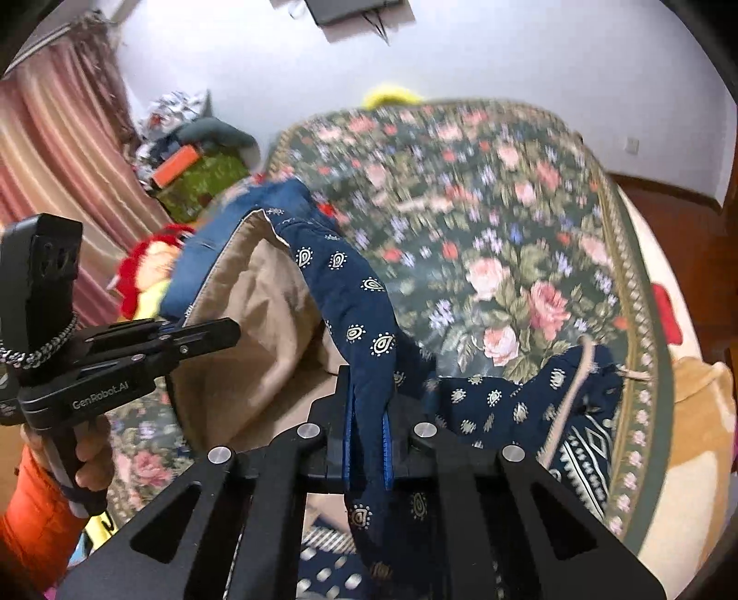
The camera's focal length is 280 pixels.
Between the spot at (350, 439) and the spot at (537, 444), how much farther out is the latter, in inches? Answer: 2 in more distance.
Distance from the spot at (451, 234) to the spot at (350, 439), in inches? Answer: Around 10 in, point to point.
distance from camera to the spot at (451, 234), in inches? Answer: About 11 in from the camera.
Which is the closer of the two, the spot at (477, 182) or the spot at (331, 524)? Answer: It looks like the spot at (331, 524) is nearer.
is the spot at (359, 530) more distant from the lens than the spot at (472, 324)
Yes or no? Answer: No.
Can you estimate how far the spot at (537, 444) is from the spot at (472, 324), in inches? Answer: Straight line: 5 in.
